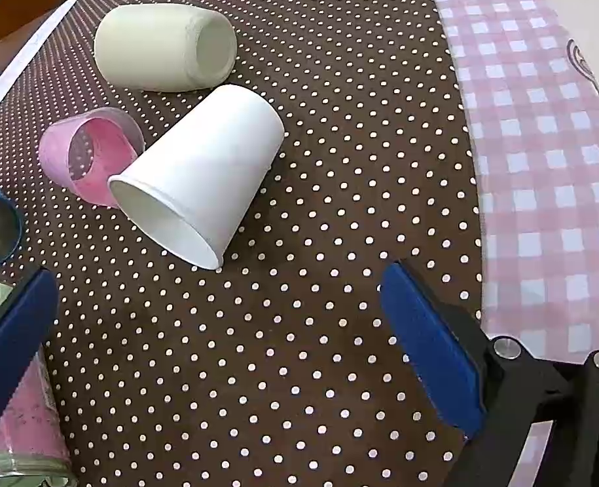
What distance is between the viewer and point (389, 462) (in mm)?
154

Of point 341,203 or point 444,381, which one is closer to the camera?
point 444,381

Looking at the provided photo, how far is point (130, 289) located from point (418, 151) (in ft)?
0.622

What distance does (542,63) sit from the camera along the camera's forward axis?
216 millimetres

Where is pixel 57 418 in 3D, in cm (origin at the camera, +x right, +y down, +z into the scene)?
(-13.4, 11.4, 19.5)

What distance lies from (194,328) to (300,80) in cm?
18.3

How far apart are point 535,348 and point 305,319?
113mm

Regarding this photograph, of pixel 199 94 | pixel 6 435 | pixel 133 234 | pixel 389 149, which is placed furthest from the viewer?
pixel 199 94

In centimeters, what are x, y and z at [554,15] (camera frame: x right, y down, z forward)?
(20.7, -15.2, 22.8)

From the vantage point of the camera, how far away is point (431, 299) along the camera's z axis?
0.326 feet

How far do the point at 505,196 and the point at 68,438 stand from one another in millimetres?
276

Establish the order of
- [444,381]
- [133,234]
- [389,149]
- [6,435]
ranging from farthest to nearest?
[133,234]
[389,149]
[6,435]
[444,381]

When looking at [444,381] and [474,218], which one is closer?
[444,381]

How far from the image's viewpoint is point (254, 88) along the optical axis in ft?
0.939

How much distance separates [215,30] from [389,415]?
271 millimetres

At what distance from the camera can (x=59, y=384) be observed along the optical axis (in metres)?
0.216

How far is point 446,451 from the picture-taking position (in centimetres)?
14.8

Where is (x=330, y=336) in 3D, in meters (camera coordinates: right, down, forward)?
(0.016, 0.045, 0.190)

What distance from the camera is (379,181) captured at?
21.9 centimetres

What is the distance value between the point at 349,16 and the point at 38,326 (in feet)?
1.021

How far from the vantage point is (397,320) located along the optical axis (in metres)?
0.114

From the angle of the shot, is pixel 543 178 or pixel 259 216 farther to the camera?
pixel 259 216

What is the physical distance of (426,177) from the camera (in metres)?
0.211
